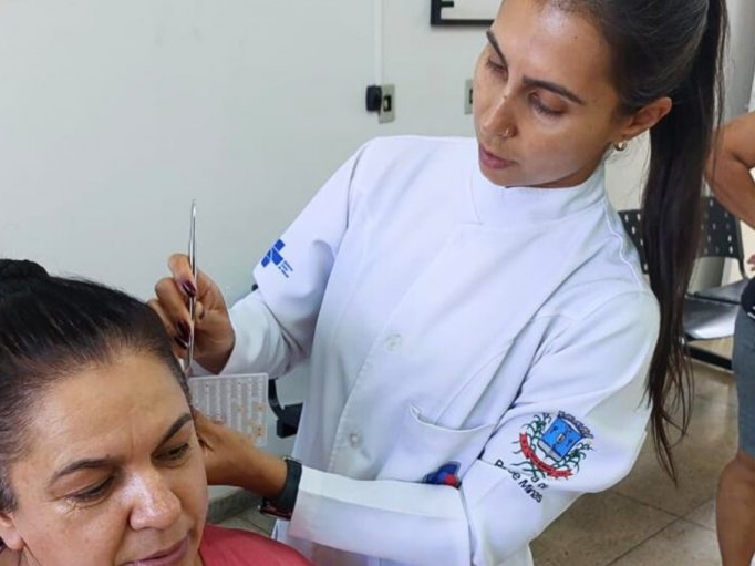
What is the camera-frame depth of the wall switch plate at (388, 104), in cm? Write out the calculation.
Edges: (387, 84), (386, 123)
Physical size across the view ~ 12.0 cm
Size in pixels = sqrt((387 - 386)**2 + (123 - 84)**2) = 39 px
Focal length ~ 830 px
Depth = focal length * physical size / size in pixels = 830 * 12.0 / 39 = 255.4 cm
